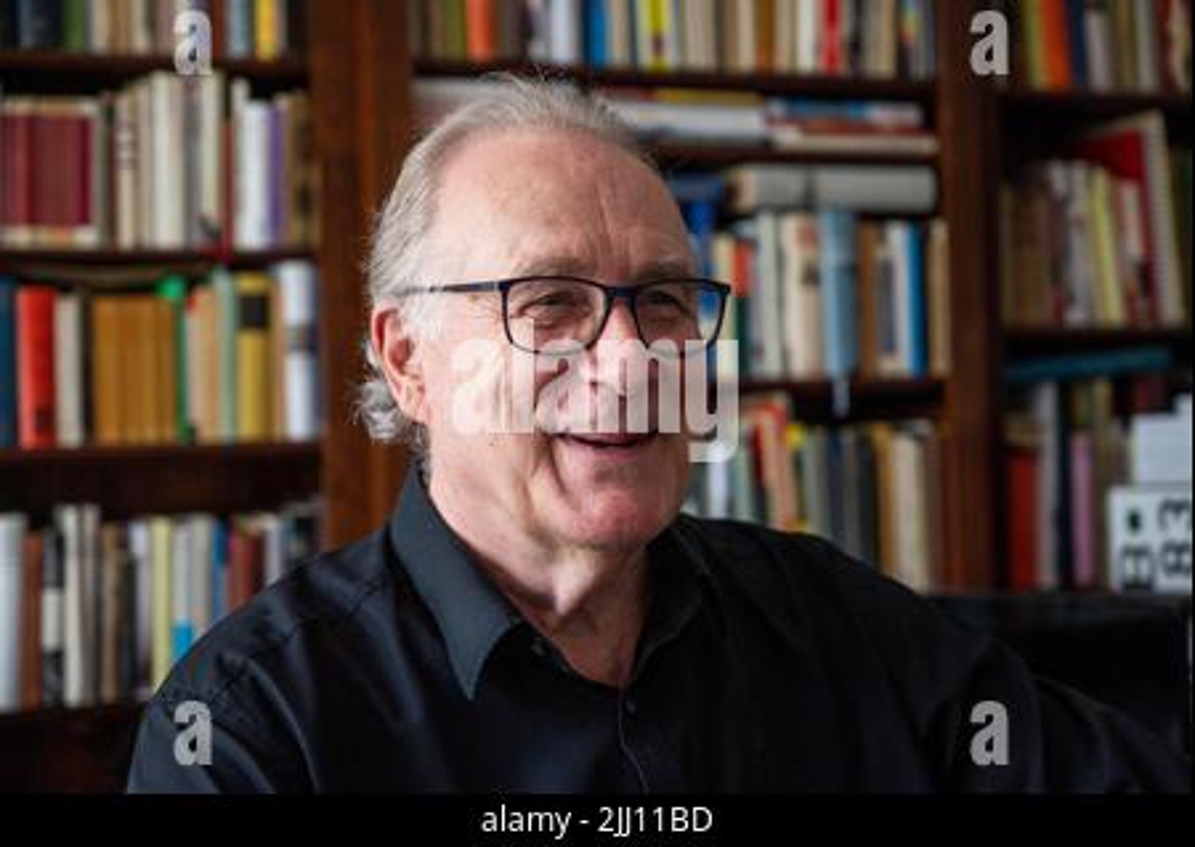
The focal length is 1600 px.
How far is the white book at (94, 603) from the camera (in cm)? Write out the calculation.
Edge pixels: (91, 504), (91, 702)
True size: about 27.0 cm
Size in pixels = 702 - 504 = 198 px
Depth = focal length * true size / size in pixels = 1600 * 27.0 / 198 = 218.2 cm
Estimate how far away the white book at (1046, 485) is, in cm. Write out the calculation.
Edge pixels: (1044, 382), (1044, 589)
True size: about 35.3 cm
Size in pixels = 589 - 382 = 207 px
Depth = focal length * true size / size in pixels = 1600 * 35.3 / 207 = 272.9 cm
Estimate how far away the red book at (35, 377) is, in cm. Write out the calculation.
Edge pixels: (35, 285), (35, 449)
True size: about 22.1 cm
Size in pixels = 449 - 285 = 164 px
Depth = focal length * true size / size in pixels = 1600 * 22.1 / 164 = 215.6 cm
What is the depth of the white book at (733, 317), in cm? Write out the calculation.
Edge pixels: (727, 231), (731, 377)
True size: about 22.6 cm
Size in pixels = sqrt((731 - 727)^2 + (377 - 231)^2) = 146 px
Depth = focal length * true size / size in pixels = 1600 * 22.6 / 146 = 247.7 cm
